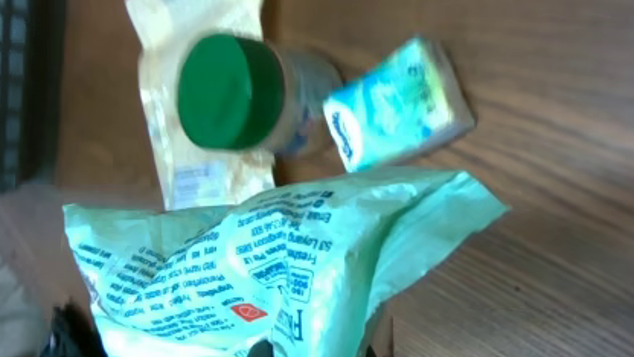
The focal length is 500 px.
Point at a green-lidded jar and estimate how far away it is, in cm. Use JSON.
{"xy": [256, 86], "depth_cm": 25.7}
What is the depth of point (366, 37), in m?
0.31
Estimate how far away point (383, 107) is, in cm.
26.7
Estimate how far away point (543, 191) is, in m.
0.24
